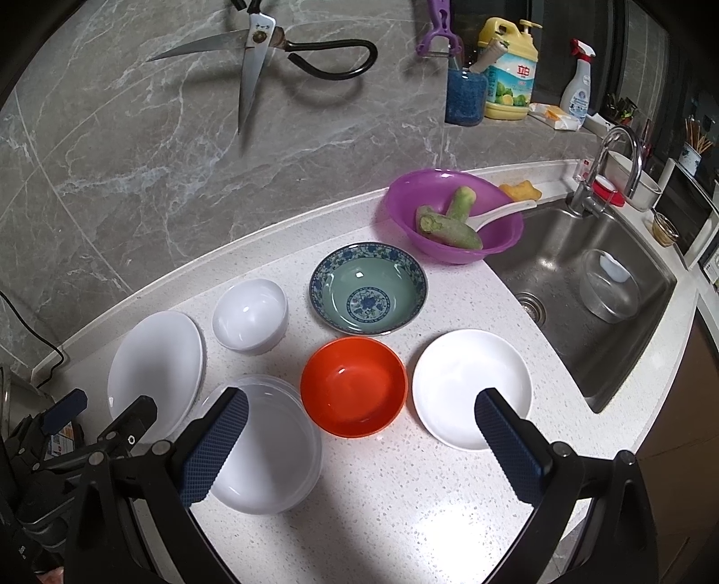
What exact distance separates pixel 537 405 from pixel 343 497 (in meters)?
0.262

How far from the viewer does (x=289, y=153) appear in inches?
12.91

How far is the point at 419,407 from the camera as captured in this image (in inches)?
11.30

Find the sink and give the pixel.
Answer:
(597, 287)

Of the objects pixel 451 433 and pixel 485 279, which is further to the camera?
pixel 485 279

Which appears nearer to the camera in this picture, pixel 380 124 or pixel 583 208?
pixel 380 124

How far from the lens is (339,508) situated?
23.7 centimetres

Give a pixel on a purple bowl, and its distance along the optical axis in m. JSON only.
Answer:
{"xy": [418, 192], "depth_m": 0.450}

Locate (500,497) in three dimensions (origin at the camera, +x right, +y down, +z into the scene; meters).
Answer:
(0.159, 0.214, 0.219)

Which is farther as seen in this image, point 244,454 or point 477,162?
point 477,162

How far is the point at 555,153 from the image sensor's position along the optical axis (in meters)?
0.555

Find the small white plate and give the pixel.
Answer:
[472,388]

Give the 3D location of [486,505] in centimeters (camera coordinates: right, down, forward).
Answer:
(14.2, 21.9, 21.7)

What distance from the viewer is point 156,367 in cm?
34.5

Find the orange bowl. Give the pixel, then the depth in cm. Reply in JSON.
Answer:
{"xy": [353, 387], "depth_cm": 31.5}

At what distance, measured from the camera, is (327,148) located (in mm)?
346

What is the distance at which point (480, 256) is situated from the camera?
0.350 meters

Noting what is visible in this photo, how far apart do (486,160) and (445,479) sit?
1.949ft

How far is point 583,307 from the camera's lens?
63.4 centimetres

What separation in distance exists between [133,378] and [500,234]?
0.657 metres

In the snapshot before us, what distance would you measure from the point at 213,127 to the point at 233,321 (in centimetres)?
27.6
